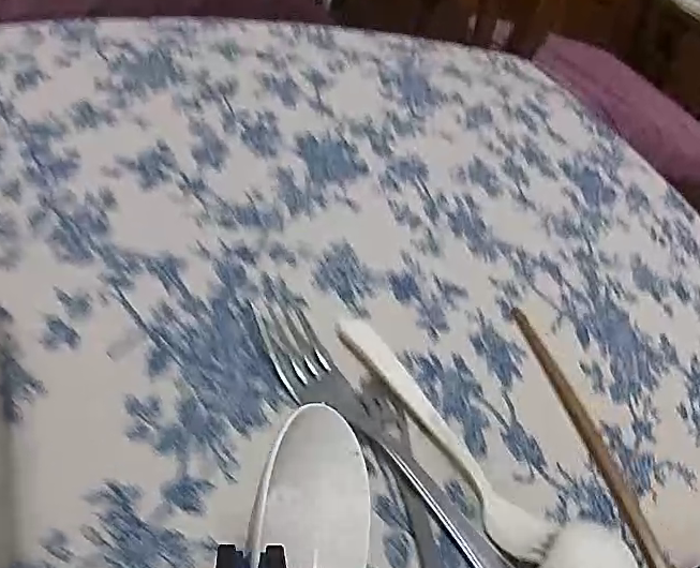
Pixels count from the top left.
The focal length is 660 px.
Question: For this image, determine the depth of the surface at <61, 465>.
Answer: approximately 21.5cm

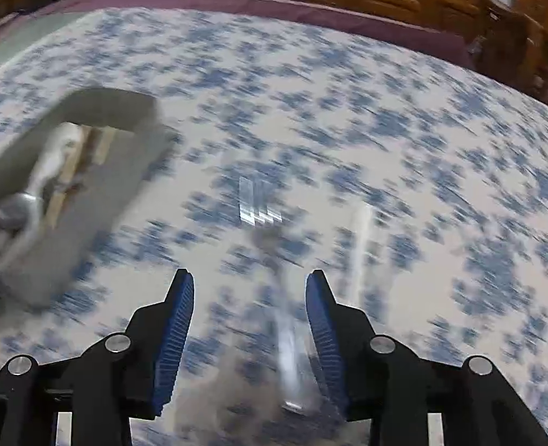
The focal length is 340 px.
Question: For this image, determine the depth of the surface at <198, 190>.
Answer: approximately 28.5cm

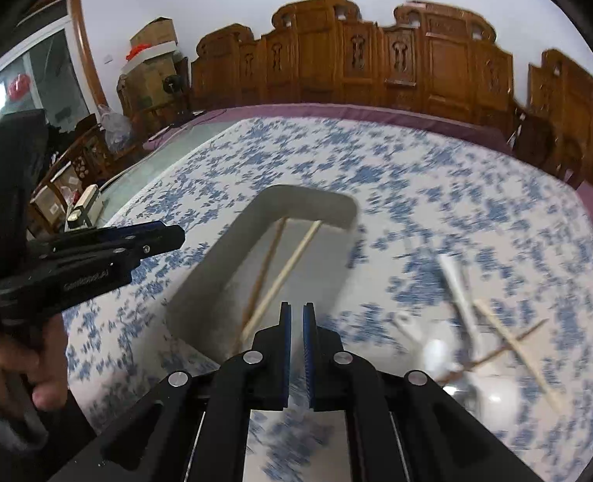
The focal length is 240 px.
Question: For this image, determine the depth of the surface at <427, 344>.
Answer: approximately 18.1cm

